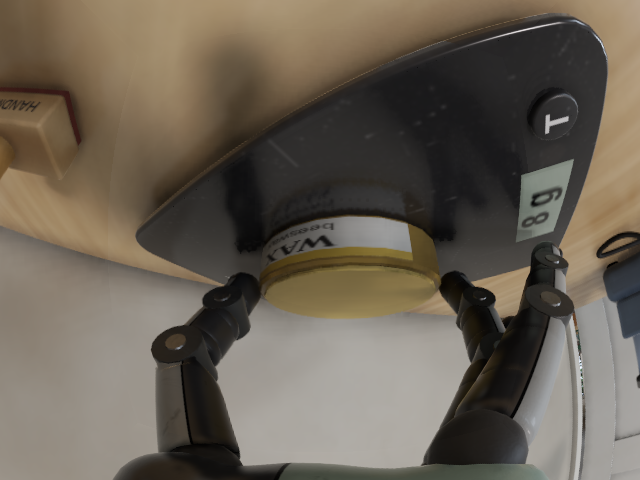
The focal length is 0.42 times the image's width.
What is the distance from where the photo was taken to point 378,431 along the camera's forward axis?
241 mm

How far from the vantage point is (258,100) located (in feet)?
0.254

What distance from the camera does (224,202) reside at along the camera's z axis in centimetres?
9.6

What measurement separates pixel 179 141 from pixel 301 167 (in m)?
0.052

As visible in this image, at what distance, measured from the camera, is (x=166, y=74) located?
0.212 ft

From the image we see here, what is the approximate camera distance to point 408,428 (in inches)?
10.05

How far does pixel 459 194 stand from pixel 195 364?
0.357ft

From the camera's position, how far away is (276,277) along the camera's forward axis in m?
0.108

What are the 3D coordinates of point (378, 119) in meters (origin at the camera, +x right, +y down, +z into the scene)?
(0.015, -0.031, 0.064)

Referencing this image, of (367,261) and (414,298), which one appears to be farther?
(414,298)

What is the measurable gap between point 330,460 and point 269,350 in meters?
0.133

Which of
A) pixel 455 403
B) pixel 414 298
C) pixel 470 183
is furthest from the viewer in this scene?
pixel 414 298

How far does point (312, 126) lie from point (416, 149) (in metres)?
0.031

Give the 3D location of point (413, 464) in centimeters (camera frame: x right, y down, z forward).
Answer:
(11.3, 27.2, 23.4)

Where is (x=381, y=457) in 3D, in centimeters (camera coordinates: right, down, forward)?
(6.8, 24.1, 22.7)

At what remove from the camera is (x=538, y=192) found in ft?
0.270

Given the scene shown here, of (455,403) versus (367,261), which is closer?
(455,403)

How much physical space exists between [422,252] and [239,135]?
3.27 inches

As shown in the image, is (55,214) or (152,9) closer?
(152,9)

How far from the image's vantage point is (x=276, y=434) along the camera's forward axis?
0.203 m

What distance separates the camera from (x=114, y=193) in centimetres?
11.6

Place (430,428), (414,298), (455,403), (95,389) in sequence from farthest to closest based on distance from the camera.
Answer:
(430,428), (95,389), (414,298), (455,403)

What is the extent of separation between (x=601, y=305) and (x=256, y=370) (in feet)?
3.432
